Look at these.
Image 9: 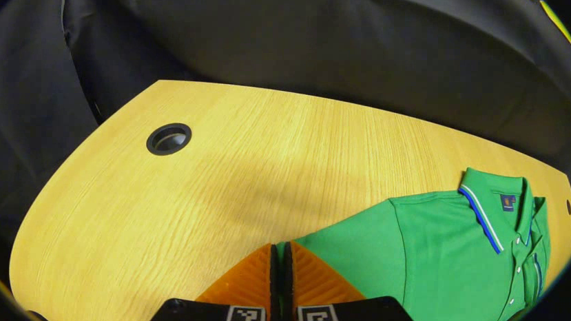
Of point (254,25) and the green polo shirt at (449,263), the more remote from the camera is point (254,25).
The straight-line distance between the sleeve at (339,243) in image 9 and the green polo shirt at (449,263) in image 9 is 10.2 cm.
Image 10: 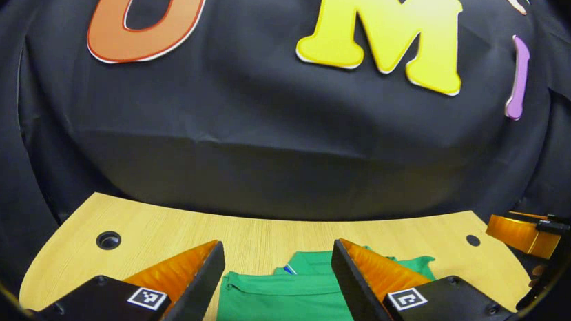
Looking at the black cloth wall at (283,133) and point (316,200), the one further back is point (316,200).
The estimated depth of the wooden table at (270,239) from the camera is 38.3 cm.
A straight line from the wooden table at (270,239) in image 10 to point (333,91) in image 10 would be 31.3 cm long.
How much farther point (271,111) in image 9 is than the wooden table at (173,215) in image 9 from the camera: 10.7 cm.
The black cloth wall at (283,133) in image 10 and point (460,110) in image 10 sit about 36.6 cm from each other.
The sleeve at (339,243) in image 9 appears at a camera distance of 14.4 cm.
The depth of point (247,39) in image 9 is 24.5 cm.
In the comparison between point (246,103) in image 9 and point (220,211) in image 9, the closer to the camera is point (220,211) in image 9.
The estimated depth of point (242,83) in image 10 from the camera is 32.0 cm.
